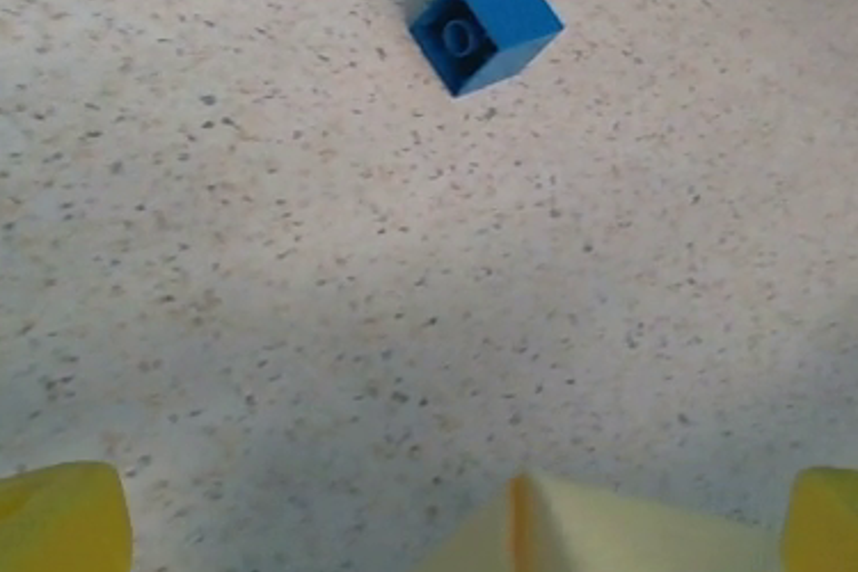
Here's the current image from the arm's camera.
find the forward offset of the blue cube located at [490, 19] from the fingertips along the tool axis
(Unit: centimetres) approx. 23.4 cm
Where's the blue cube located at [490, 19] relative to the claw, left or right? right
